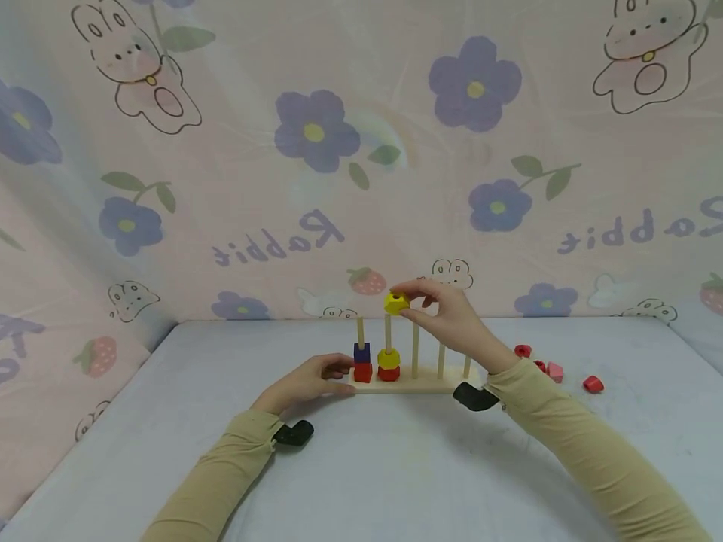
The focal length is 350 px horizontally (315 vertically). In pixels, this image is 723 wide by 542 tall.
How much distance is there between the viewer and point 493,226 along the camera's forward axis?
1.936 feet

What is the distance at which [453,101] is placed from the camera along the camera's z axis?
45.9 cm

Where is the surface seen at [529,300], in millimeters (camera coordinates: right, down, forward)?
(334, 66, 683)

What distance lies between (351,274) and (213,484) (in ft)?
1.285

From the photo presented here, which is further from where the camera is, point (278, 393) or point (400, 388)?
point (400, 388)

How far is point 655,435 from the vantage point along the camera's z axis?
0.461 metres

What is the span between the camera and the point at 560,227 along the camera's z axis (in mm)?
583

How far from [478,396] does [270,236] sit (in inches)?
16.39

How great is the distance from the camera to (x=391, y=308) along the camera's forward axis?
469mm

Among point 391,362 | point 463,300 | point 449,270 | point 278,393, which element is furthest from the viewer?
point 449,270

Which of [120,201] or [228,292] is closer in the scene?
[120,201]

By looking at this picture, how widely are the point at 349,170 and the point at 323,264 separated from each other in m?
0.200

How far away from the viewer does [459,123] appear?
0.479 meters

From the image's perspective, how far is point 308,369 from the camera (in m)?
0.539

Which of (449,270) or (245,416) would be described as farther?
(449,270)

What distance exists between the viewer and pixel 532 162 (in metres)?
0.511

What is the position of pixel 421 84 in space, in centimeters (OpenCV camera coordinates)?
(7.8, -26.8, 45.0)

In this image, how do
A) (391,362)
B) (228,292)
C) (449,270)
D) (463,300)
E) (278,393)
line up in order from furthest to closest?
(228,292) → (449,270) → (391,362) → (278,393) → (463,300)

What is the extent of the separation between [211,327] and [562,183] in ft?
2.384

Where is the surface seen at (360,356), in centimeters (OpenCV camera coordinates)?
(0.0, 14.8, 54.9)

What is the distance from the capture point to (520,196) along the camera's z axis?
55.1 cm

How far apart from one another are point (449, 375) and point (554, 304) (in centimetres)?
29.3

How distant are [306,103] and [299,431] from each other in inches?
19.19
